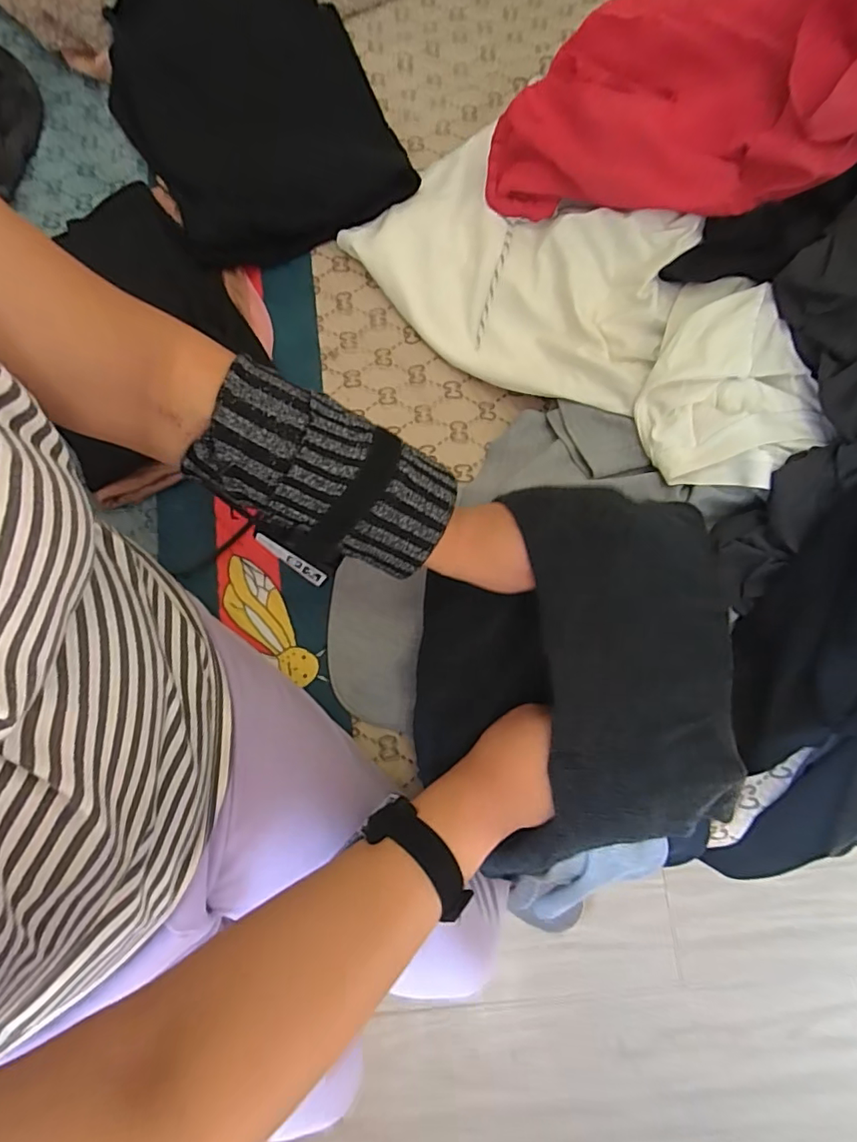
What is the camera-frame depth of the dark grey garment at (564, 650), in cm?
38.9
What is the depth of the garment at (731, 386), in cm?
47.7
